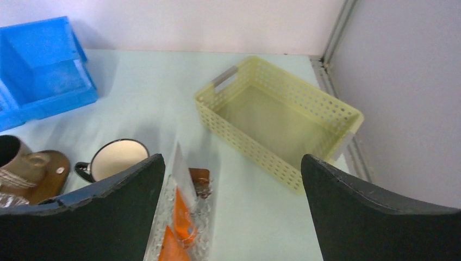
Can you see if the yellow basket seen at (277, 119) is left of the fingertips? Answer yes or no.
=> no
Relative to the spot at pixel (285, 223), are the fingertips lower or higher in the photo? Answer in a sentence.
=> The fingertips are higher in the photo.
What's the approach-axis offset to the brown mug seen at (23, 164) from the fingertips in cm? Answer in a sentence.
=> It's 10.3 cm.
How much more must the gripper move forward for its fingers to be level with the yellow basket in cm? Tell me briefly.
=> 28.9 cm ahead.
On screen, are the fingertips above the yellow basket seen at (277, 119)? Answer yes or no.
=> No.
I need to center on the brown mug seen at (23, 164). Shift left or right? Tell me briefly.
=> My answer: left.
